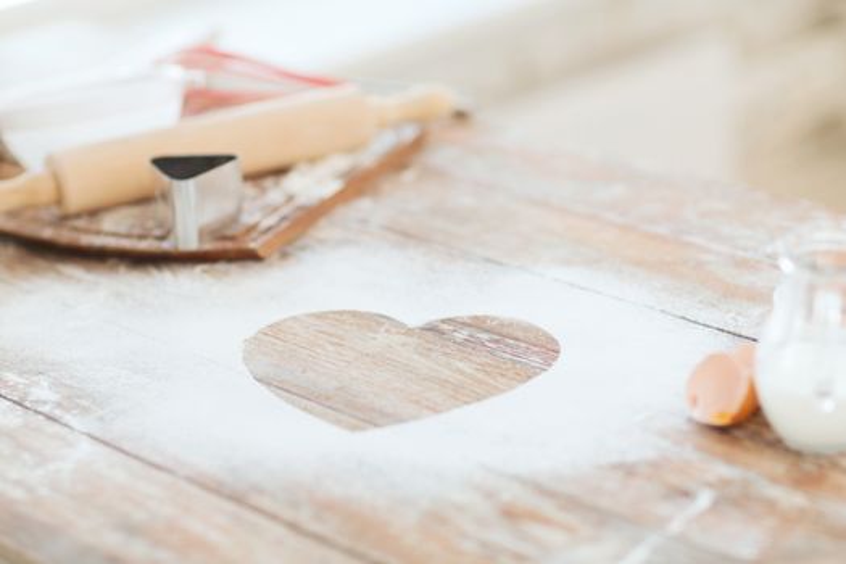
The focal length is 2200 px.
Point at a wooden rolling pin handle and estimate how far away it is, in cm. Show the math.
Position in the image: (414, 105)
Edge pixels: (374, 110), (456, 99)
Apparent size = √((456 - 374)² + (110 - 99)²) = 83 px
Real size ≈ 7.1 cm
Depth = focal length × real size / apparent size = 2200 × 7.1 / 83 = 188.2 cm
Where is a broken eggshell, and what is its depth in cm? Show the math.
Position in the image: (722, 389)
Edge pixels: (703, 423), (748, 345)
Apparent size = √((748 - 703)² + (423 - 345)²) = 90 px
Real size ≈ 5.7 cm
Depth = focal length × real size / apparent size = 2200 × 5.7 / 90 = 139.3 cm
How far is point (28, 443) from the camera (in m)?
1.396
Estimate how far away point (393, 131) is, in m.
1.873
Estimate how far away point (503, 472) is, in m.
1.346
